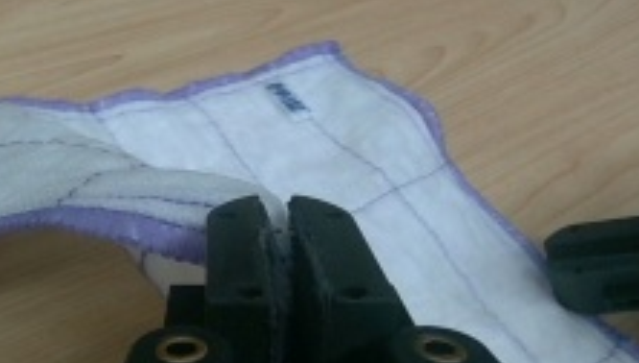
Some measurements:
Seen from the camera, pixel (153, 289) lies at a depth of 20.9 cm.
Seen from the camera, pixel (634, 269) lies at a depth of 23.6 cm.
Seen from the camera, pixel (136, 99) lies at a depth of 26.5 cm.
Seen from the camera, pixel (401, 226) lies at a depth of 25.4 cm.
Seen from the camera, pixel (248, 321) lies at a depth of 7.7 cm.
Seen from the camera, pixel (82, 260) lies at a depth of 20.9 cm.
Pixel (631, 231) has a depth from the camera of 24.3 cm.
